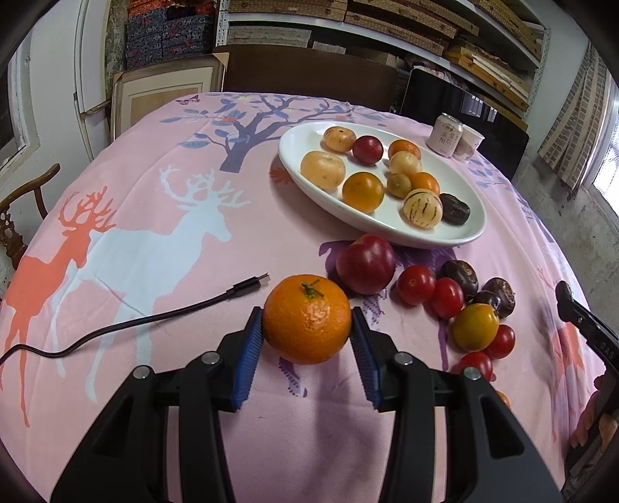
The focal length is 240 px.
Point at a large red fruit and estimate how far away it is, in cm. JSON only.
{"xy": [366, 263], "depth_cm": 14.4}
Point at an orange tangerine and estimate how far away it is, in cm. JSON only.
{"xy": [306, 319], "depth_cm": 9.9}
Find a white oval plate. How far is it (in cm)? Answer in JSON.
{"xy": [306, 136], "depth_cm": 28.3}
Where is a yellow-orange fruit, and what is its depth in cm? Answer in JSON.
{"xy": [475, 327], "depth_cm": 13.1}
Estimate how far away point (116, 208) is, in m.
0.17
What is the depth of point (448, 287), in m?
0.15
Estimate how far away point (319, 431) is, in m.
0.10
